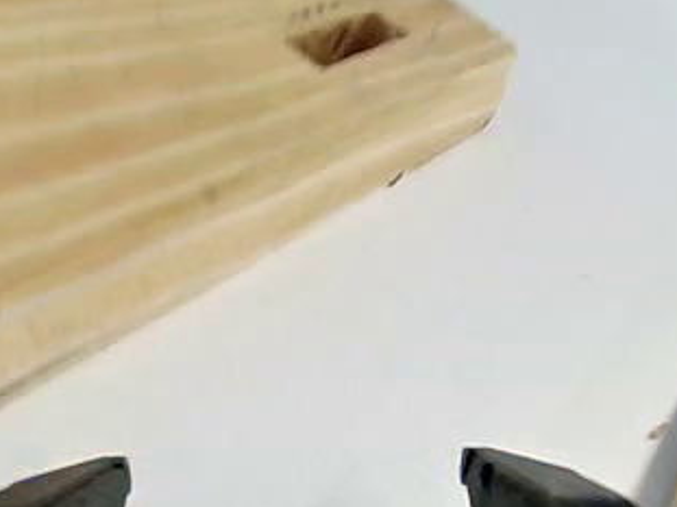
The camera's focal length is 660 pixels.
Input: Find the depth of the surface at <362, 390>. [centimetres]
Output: 14.7 cm from the camera.
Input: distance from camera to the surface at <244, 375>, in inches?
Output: It's 5.6 in away.
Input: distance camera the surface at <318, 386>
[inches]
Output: Close to 5.7 in.
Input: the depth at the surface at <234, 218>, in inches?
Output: Roughly 6.1 in from the viewpoint.
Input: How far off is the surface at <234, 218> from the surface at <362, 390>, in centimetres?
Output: Close to 4.9 cm.
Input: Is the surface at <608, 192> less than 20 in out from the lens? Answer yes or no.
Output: yes
